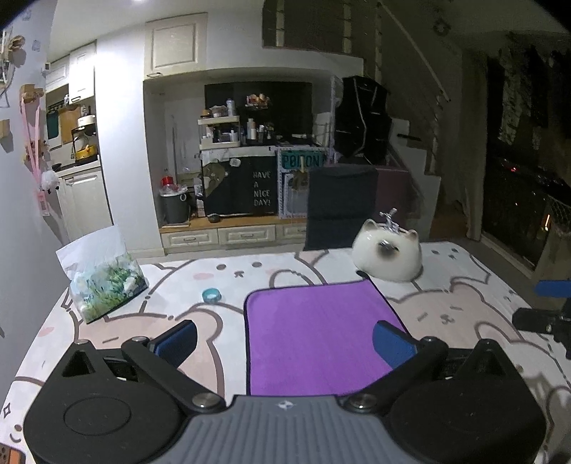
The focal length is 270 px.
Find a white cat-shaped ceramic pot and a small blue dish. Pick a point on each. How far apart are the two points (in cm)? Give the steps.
White cat-shaped ceramic pot: pixel (385, 250), depth ≈ 57.6 cm
Small blue dish: pixel (211, 295), depth ≈ 53.9 cm
Gap in the image plane ≈ 39.4 cm
Depth gap = 57.6 − 53.9 = 3.7 cm
Straight-line distance = √(gap in the image plane² + depth gap²) = √(39.4² + 3.7²) = 39.6 cm
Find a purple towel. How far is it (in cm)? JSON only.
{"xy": [310, 337], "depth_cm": 44.7}
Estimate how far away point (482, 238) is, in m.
2.50
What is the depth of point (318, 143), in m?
2.17
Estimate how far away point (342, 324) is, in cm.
47.5
